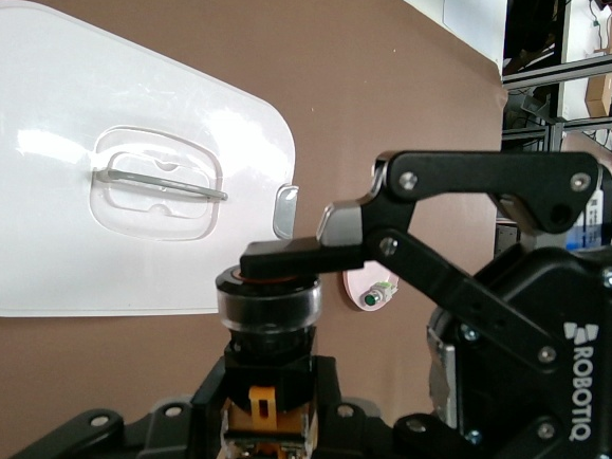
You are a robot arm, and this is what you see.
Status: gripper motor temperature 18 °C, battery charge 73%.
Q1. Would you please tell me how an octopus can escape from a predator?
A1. An octopus can squirt a cloud of ink to confuse the predator and then jet away.

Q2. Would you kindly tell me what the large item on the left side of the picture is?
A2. A white plastic lid

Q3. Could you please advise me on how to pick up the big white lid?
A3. Grip it by the raised bar in its recessed centre and lift it slowly, keeping it level.

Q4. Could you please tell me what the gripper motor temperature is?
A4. 18 °C

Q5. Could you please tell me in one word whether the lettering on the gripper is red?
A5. White

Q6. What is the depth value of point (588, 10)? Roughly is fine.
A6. 190 cm

